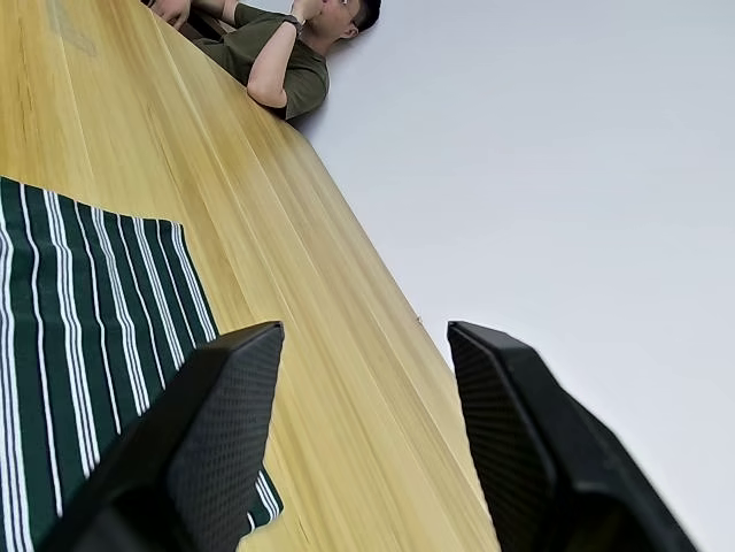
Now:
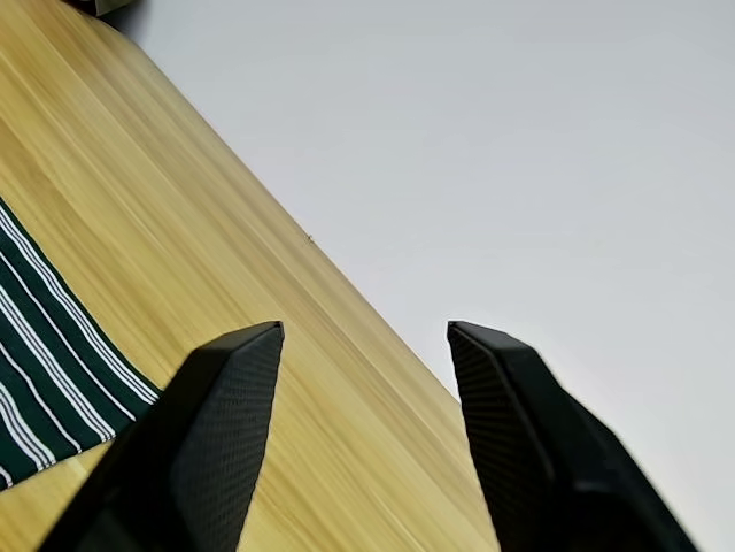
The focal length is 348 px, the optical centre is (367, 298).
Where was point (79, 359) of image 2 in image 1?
hidden
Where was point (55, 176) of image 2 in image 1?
[234, 261]
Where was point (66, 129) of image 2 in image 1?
[248, 218]
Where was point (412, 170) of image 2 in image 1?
[541, 276]
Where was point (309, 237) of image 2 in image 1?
[418, 319]
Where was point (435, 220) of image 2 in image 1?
[561, 331]
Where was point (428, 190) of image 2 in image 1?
[557, 299]
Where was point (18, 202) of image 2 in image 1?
[205, 284]
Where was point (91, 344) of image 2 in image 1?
hidden
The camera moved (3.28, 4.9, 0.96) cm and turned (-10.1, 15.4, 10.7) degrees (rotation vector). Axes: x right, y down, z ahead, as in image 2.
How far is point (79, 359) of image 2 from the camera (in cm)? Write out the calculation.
In image 1: hidden, so can't triangulate
Depth by eye ≈ 24.3 cm
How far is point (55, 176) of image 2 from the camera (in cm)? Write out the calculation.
In image 1: (234, 261)
Lens distortion: small
Corrected for the turn = (234, 261) rotated by (10.1, -15.4, -10.7) degrees = (92, 226)
Parallax in y = 226 - 176 = 50 px
Pixels from centre = 226 - 298 = -72 px
Depth = (focal length × move down - pixels from centre × move ahead) / parallax = (348 × 4.9 - (-72) × 0.96) / 50 = (1705.2 - (-69.12)) / 50 = 1774.32 / 50 = 35.5 cm
